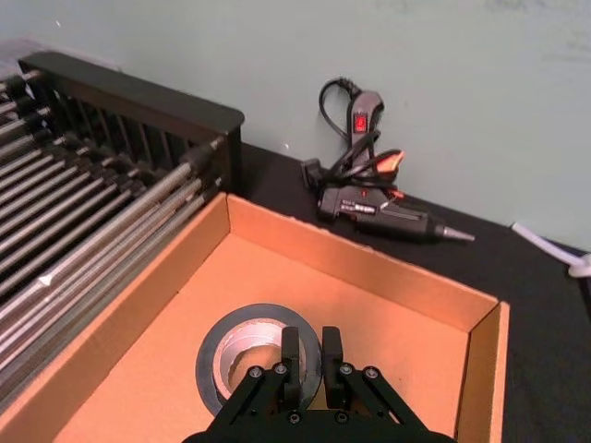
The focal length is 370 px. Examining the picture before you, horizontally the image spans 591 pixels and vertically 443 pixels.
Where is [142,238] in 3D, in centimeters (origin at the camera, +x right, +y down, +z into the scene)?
(-9.2, 0.7, 21.4)

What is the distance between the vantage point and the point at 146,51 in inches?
14.68

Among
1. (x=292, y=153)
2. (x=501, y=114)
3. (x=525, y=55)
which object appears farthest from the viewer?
(x=292, y=153)

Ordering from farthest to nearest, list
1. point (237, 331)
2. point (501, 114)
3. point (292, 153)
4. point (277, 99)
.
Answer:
point (292, 153) → point (277, 99) → point (501, 114) → point (237, 331)

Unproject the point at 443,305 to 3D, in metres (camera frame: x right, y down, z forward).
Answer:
(0.094, 0.051, 0.235)

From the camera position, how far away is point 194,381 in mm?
209

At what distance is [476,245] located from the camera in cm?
29.9

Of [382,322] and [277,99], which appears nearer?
[382,322]

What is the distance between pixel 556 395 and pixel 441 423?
7.6 centimetres

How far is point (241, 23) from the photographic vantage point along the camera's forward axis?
0.999 ft

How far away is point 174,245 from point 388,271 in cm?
13.8

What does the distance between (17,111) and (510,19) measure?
1.249ft

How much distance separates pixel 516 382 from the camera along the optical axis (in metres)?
0.219

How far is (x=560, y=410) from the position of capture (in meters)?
0.209

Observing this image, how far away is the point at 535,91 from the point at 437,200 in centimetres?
11.6

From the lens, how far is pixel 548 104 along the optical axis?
0.789 feet

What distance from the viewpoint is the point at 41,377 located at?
16.9cm

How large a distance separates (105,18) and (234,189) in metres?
0.258

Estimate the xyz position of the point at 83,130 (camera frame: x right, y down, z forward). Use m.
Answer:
(-0.200, -0.090, 0.337)

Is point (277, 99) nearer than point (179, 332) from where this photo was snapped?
No

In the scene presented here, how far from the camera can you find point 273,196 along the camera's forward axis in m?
0.330

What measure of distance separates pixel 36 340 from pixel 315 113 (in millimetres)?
261
